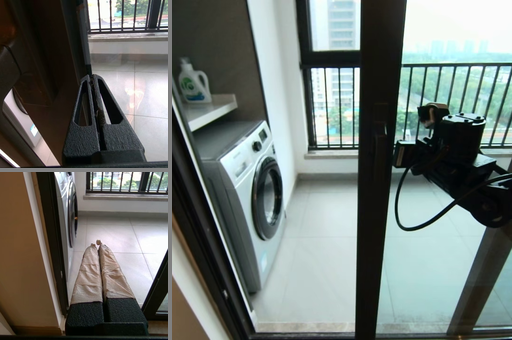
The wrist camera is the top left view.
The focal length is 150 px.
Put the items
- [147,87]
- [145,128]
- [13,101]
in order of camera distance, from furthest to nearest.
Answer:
[147,87], [145,128], [13,101]

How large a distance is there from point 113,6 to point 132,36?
38.2 cm

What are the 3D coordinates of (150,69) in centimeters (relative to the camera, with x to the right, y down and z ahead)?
(72.2, -15.6, 165.8)

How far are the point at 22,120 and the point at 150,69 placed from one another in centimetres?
138.4

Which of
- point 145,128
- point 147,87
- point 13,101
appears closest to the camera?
point 13,101

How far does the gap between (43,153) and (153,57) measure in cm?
153.1

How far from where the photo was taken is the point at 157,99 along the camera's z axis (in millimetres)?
1357

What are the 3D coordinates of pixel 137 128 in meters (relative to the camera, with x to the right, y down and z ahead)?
(0.417, 0.350, 1.179)

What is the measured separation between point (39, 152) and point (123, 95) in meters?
0.893

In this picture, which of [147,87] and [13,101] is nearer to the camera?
[13,101]

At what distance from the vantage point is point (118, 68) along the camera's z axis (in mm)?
1750

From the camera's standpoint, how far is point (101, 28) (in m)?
1.819

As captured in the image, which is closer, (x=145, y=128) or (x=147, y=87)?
(x=145, y=128)

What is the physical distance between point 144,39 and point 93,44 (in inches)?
22.61

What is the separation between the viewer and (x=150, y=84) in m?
1.504

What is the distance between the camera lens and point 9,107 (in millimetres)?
834

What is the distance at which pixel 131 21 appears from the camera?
1692 millimetres

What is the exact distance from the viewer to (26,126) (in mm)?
996

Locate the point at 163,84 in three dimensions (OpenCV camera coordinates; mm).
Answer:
(772, 4, 1477)

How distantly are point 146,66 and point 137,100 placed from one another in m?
0.518

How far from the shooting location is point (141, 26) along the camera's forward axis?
170.5 cm

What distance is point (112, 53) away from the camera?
1.865 meters
